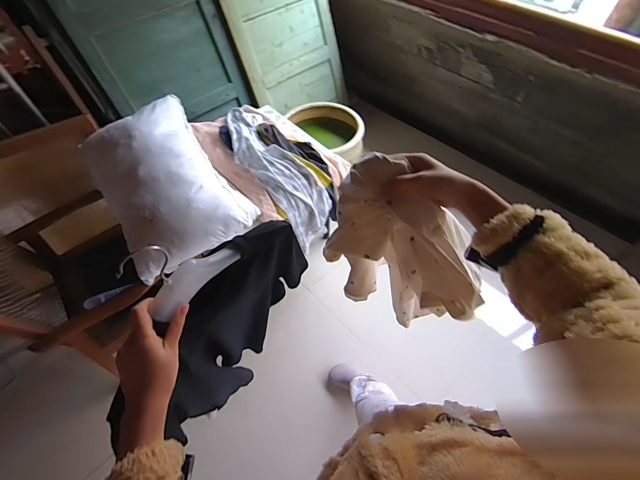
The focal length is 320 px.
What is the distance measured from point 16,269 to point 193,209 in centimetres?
78.3

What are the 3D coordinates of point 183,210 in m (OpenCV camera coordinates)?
(-0.444, -0.095, 1.041)

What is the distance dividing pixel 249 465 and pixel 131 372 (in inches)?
58.81

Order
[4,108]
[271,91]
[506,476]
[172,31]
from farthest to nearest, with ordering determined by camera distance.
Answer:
[271,91] > [172,31] > [4,108] > [506,476]

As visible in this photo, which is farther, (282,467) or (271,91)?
(271,91)

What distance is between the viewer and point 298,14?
1.97m

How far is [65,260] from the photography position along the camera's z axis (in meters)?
1.28

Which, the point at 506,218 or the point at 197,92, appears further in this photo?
the point at 197,92

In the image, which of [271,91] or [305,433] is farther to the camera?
[271,91]

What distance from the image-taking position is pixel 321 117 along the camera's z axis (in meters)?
2.06

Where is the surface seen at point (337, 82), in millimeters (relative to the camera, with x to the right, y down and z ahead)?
(125, -1146, 2328)

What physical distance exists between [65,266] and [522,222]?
5.094 ft

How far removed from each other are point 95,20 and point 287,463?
220.8 cm

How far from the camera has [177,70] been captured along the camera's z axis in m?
1.65

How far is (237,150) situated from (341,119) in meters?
0.89

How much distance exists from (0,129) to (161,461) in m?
1.72

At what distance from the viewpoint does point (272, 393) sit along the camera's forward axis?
1.64 meters

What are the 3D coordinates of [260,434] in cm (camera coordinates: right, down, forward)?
(-29.5, 96.4, 159.1)

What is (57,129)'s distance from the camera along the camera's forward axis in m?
1.39

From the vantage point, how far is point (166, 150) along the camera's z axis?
1.12 m

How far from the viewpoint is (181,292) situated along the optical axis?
0.43m

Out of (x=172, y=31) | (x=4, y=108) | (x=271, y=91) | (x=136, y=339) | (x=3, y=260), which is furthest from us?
(x=271, y=91)

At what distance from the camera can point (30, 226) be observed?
1227 mm
